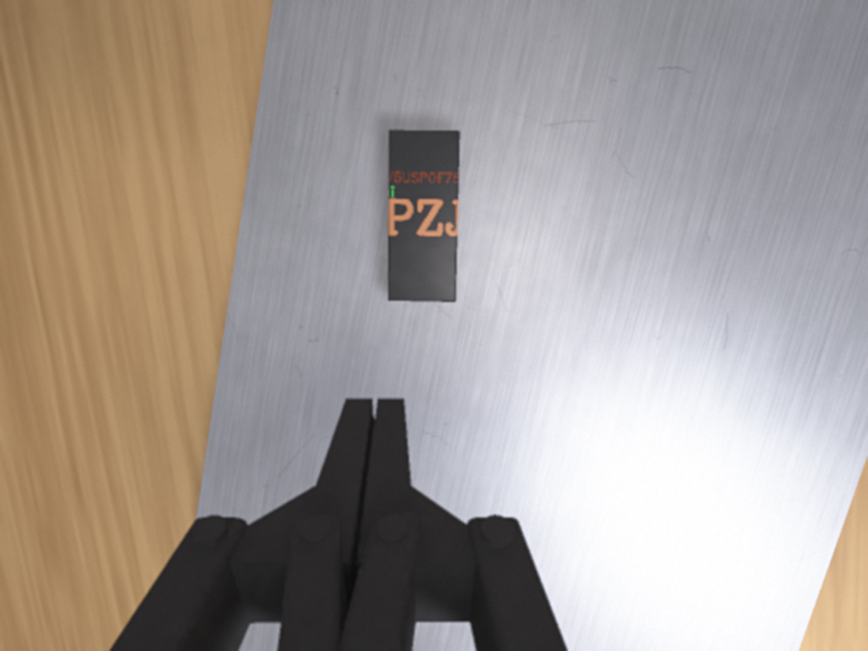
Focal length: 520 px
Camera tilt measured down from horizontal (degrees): 81 degrees
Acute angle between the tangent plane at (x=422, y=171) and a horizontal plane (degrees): 0 degrees
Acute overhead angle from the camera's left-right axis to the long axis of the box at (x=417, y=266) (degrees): 89 degrees
